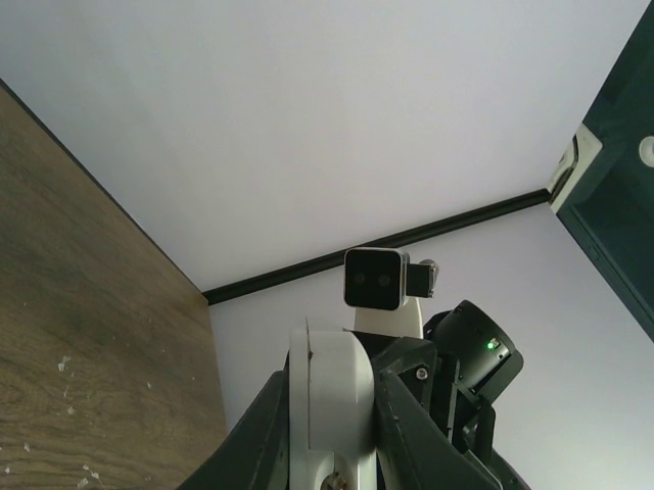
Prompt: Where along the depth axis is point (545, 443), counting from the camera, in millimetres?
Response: 798 mm

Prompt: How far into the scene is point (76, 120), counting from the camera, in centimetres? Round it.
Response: 53 cm

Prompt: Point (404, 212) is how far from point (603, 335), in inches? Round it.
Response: 21 in

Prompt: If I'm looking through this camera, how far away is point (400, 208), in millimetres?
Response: 956 mm

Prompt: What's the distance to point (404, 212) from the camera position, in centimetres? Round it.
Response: 98 cm

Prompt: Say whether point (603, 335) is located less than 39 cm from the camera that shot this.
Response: no

